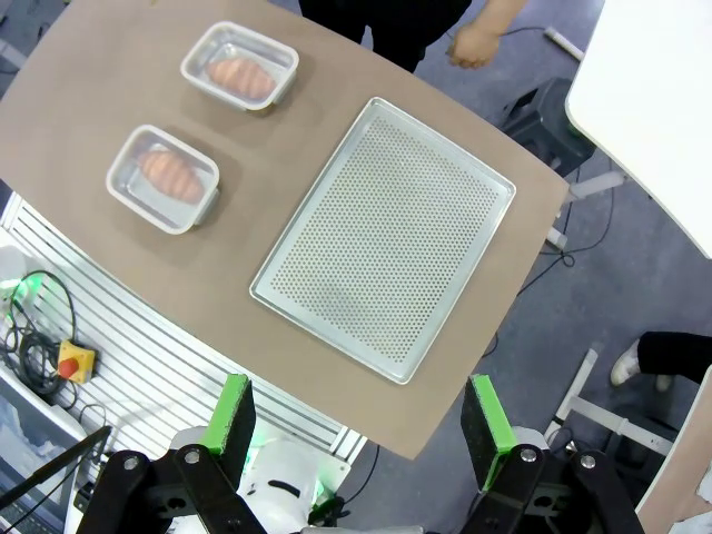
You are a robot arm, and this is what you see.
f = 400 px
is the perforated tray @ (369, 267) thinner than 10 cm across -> no
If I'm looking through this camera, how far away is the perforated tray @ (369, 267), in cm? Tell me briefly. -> The distance from the camera to the perforated tray @ (369, 267) is 66.4 cm.
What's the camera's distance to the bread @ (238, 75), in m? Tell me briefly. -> The distance between the lens and the bread @ (238, 75) is 0.611 m.
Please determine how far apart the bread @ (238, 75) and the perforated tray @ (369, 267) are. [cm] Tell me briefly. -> The Euclidean distance from the bread @ (238, 75) to the perforated tray @ (369, 267) measures 40.3 cm.
